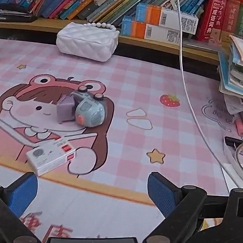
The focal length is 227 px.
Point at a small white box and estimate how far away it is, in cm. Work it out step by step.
Location: (51, 156)
Opposite edges: (46, 141), (58, 166)
Apparent size = sqrt((58 - 46)^2 + (166 - 141)^2) = 28 px
Actual size: about 3.5 cm
Depth = focal length * actual size / apparent size = 227 * 3.5 / 28 = 28.4 cm
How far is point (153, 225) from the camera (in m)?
0.216
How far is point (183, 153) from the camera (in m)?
0.295
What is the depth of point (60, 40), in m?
0.467
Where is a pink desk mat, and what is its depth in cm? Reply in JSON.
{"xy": [175, 72], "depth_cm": 47.2}
